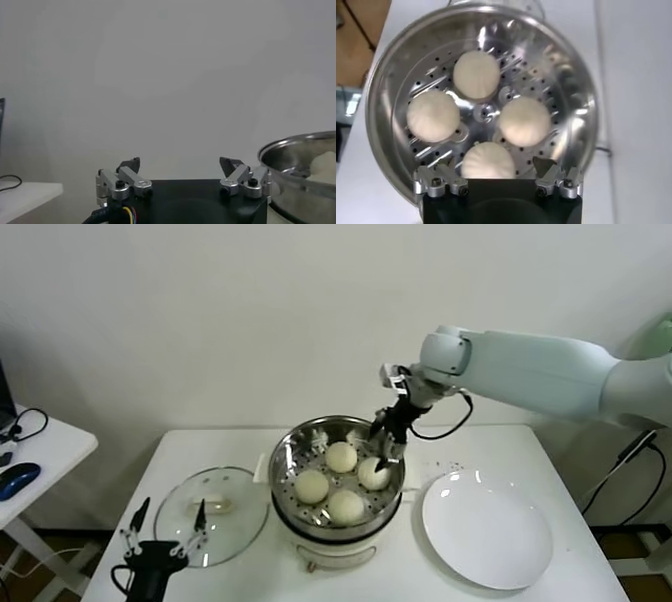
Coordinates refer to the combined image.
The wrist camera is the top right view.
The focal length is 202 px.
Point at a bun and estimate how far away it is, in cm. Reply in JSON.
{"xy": [488, 163], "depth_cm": 26.6}
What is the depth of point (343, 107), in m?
1.021
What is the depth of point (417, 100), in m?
0.278
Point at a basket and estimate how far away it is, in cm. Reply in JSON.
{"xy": [569, 91], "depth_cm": 30.0}
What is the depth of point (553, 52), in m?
0.313
